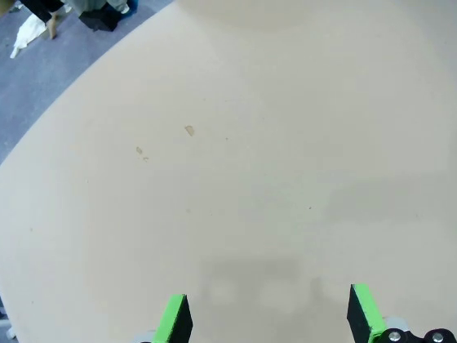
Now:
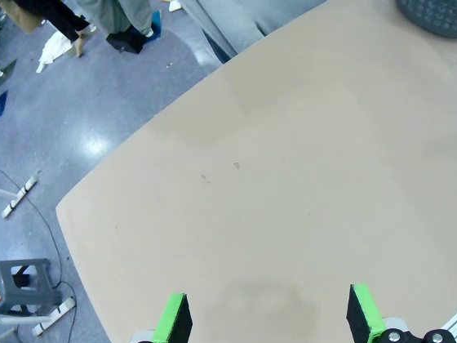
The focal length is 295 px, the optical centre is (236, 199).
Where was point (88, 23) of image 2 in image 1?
[63, 3]
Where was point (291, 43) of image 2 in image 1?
out of view
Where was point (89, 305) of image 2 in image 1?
hidden
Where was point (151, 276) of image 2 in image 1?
[70, 299]
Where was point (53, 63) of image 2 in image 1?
[27, 47]
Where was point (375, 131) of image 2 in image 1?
[410, 75]
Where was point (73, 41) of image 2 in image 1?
[45, 22]
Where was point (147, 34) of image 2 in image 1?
[122, 11]
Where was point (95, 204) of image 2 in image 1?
[11, 194]
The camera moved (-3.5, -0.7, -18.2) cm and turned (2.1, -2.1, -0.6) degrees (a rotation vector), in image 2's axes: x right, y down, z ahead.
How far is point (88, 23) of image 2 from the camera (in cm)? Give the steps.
Same point in image 1: (63, 3)
Lens distortion: too large to triangulate
Estimated depth ≈ 193.3 cm
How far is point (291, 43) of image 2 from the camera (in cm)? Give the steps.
Same point in image 1: out of view, so can't triangulate
Estimated depth ≈ 49.2 cm
